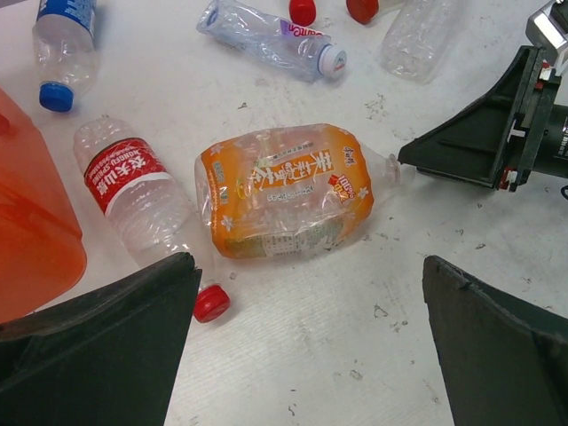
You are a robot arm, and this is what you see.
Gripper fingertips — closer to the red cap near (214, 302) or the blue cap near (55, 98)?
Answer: The red cap.
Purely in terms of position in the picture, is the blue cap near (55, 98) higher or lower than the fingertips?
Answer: Higher.
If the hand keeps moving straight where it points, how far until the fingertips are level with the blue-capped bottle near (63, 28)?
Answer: 343 mm.
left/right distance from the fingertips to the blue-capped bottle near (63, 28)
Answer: Left: 284 mm.
